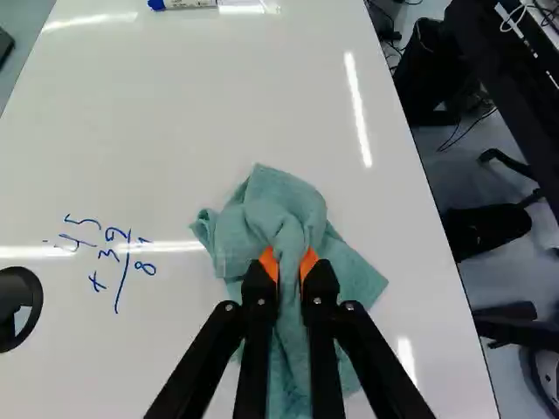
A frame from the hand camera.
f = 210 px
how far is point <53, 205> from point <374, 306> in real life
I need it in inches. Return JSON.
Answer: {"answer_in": 15.6}
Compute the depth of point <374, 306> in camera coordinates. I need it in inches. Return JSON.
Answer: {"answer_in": 8.8}
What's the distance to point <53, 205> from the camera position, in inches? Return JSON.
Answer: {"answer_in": 9.7}
